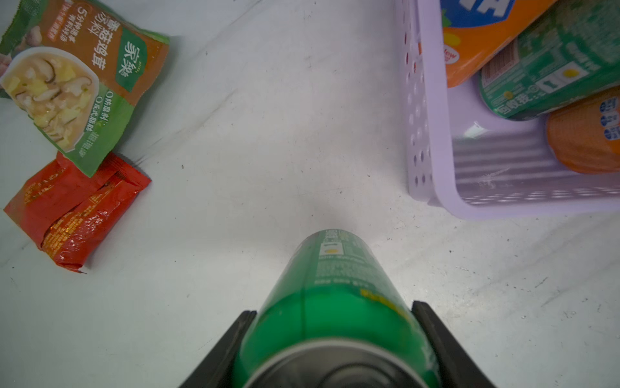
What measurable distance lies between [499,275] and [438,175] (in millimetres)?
141

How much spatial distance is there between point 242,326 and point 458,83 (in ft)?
0.652

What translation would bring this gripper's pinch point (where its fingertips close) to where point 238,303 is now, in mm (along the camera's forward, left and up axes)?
(97, 73, -39)

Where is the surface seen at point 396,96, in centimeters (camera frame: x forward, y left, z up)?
(18.7, -6.5, 7.9)

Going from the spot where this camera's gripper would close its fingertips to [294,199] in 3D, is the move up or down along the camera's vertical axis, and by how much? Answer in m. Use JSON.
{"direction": "up", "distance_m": 0.047}

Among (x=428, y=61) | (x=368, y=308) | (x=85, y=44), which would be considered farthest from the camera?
(x=85, y=44)

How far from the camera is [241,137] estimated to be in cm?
19.2

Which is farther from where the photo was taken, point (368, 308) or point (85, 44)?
point (85, 44)

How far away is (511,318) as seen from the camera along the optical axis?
0.605 ft

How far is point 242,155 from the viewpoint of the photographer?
0.631 feet

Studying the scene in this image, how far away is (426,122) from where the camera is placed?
111 mm

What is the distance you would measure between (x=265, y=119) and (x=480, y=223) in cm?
20.1

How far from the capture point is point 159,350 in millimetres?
195

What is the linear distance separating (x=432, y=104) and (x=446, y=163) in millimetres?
28

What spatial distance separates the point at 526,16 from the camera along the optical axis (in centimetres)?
10.9

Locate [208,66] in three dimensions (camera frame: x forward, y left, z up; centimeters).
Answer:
(19.4, 10.1, 10.8)

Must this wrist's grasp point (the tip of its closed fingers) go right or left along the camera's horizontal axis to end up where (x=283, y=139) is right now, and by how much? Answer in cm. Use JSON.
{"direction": "left", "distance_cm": 3.3}

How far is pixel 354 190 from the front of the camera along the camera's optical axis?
0.618ft

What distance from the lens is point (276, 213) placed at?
0.627ft

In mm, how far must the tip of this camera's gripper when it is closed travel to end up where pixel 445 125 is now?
103

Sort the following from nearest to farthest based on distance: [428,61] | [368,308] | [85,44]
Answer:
[368,308], [428,61], [85,44]

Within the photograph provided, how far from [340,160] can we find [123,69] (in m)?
0.194

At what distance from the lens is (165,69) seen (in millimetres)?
195

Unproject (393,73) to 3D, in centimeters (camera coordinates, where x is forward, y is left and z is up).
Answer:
(18.8, -6.3, 9.8)

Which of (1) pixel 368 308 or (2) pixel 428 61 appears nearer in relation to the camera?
(1) pixel 368 308

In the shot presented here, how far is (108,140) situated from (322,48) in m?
0.192
